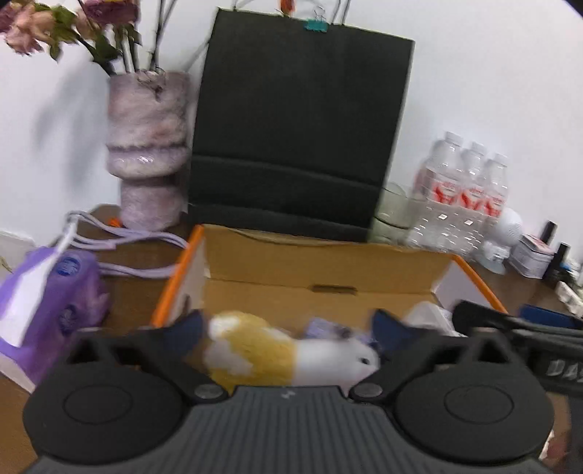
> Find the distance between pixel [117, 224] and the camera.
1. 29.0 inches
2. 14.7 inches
2
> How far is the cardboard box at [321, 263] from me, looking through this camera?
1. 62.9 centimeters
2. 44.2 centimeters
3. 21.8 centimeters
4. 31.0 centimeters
4
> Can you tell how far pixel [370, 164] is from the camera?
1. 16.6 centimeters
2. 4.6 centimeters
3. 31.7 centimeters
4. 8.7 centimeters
3
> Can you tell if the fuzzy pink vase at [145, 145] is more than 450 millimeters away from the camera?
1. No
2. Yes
1
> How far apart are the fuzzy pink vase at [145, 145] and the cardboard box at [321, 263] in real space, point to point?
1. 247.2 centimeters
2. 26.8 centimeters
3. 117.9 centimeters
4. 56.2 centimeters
2
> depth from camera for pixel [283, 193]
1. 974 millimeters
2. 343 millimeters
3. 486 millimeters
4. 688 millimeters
2
